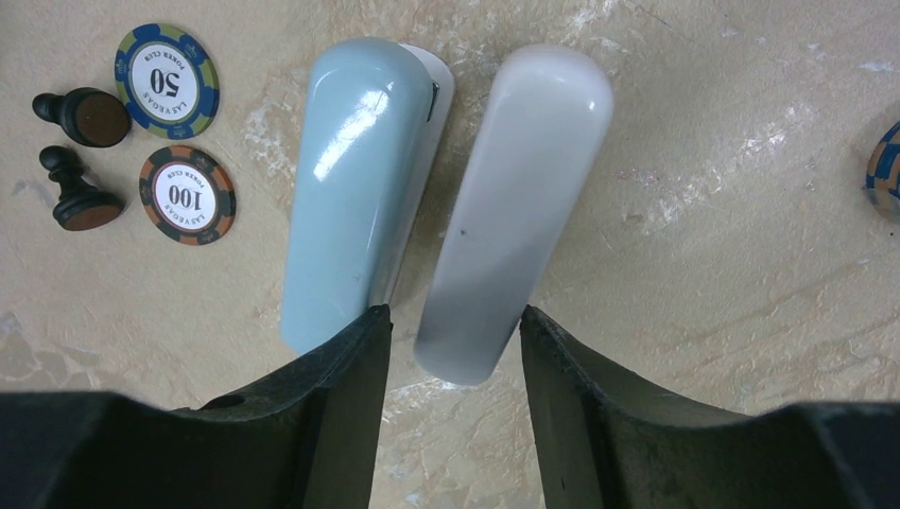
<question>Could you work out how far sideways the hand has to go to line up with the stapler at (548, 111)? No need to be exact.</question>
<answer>Close to 0.02 metres to the right.</answer>
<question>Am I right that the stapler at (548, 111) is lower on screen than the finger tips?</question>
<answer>No.</answer>
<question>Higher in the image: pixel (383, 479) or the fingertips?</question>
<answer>In the image, the fingertips appear higher than pixel (383, 479).</answer>
